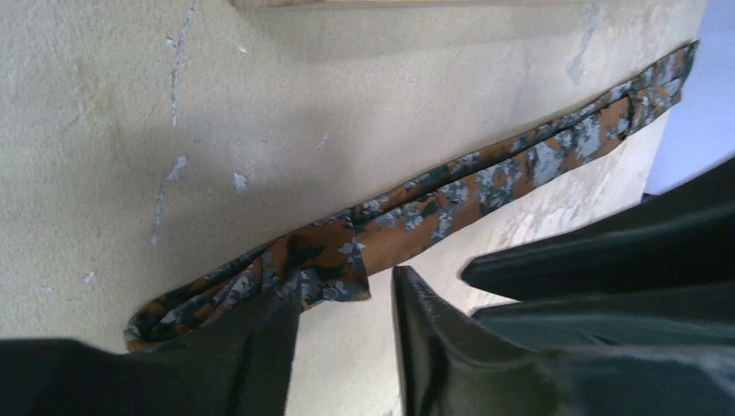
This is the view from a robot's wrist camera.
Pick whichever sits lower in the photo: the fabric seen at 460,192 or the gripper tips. the gripper tips
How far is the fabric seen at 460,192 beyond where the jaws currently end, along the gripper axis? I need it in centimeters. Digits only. 6.5
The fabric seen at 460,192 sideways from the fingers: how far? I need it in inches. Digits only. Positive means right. 2.2
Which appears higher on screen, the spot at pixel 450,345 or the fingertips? the fingertips
